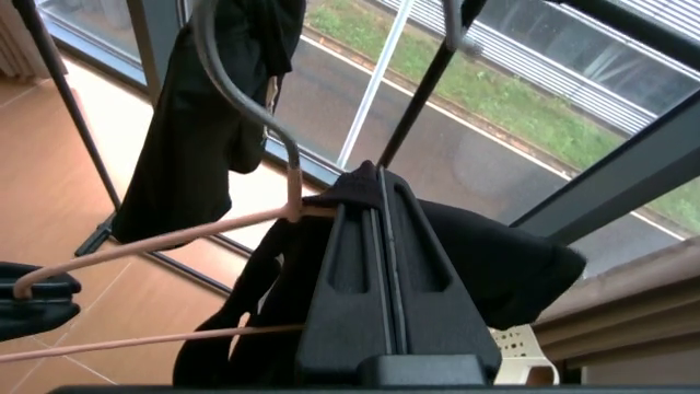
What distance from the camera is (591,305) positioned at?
3.665 feet
